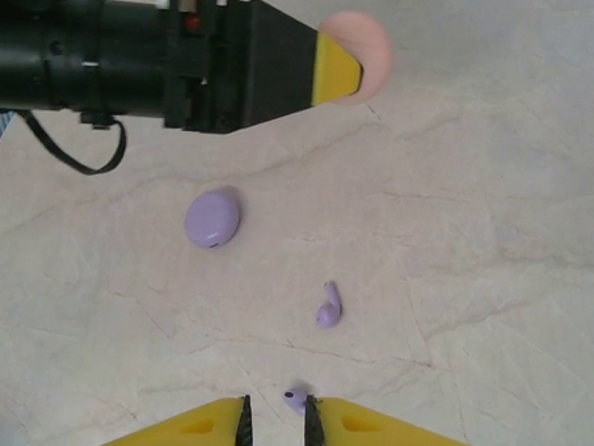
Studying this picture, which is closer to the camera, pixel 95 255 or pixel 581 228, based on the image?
pixel 581 228

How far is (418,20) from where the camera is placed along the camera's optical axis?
0.425m

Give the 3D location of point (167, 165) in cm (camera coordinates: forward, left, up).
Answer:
(49.6, 12.6, 5.5)

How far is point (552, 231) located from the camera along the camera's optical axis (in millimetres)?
318

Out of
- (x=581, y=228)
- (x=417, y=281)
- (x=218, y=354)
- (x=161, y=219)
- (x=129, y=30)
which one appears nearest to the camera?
(x=129, y=30)

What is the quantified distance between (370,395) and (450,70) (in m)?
0.243

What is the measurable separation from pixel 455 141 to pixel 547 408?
0.597 feet

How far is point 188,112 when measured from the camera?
233mm

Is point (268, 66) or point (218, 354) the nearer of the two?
point (268, 66)

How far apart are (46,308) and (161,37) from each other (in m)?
0.371

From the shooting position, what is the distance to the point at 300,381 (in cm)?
35.2

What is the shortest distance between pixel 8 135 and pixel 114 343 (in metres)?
0.381

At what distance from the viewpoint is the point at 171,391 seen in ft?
1.299

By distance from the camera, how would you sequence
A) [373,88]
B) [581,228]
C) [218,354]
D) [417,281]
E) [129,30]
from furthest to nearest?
[218,354] → [417,281] → [581,228] → [373,88] → [129,30]

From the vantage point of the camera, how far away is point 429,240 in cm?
35.0

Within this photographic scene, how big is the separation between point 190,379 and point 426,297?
18.9 centimetres

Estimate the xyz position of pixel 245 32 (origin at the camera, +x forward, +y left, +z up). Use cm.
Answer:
(23.5, 2.3, 8.7)

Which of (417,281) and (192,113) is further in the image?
(417,281)

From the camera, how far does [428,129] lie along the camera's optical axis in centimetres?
38.3

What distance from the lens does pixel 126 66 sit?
0.229m

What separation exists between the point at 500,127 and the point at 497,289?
11.3 cm

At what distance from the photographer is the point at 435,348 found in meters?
0.322

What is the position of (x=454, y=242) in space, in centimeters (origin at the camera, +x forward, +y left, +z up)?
(34.3, -10.3, -1.3)
